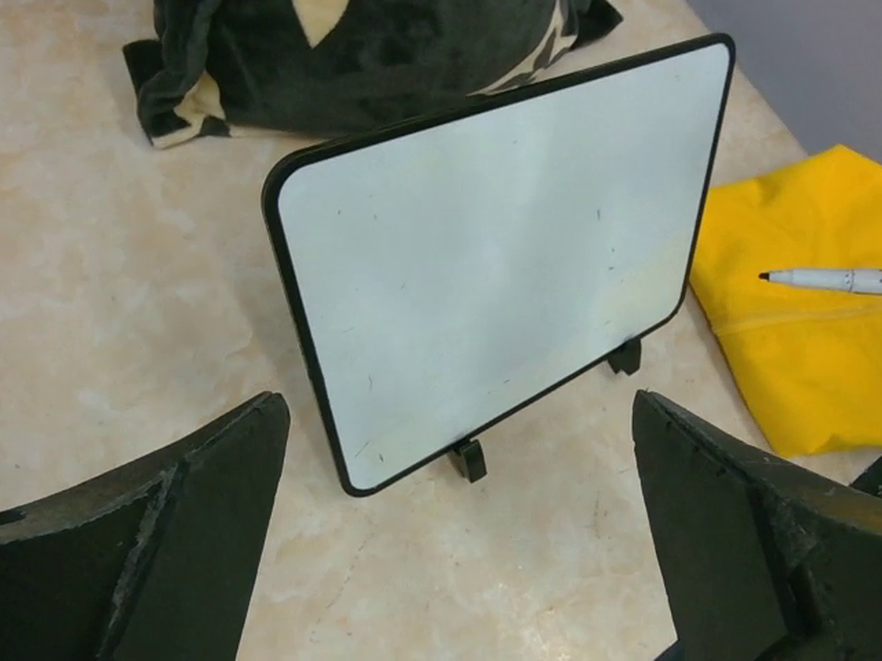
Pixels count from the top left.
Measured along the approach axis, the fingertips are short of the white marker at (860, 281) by 3 inches.
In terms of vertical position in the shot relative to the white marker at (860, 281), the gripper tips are further down.
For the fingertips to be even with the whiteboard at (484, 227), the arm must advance 6 inches.
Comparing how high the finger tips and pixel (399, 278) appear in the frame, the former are lower.
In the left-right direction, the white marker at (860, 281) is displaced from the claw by 6 inches right.
